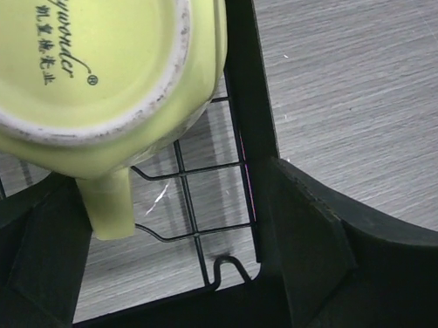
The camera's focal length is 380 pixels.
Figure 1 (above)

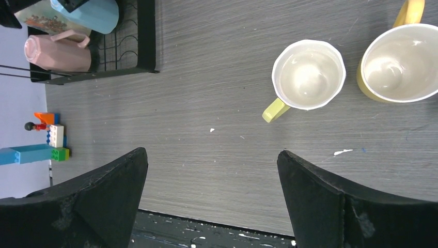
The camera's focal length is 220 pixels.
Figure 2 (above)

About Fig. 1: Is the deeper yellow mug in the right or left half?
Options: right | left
left
